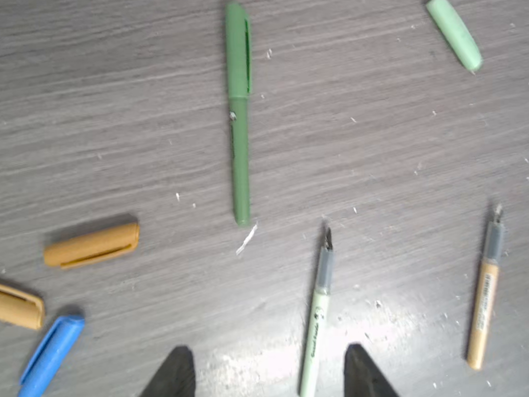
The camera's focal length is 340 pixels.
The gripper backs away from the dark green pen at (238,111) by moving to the right.
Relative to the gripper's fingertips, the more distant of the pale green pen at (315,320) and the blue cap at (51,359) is the blue cap.
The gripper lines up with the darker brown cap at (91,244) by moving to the left.
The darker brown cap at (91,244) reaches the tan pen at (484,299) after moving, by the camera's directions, 28.4 cm to the right, 5.1 cm down and 5.2 cm forward.
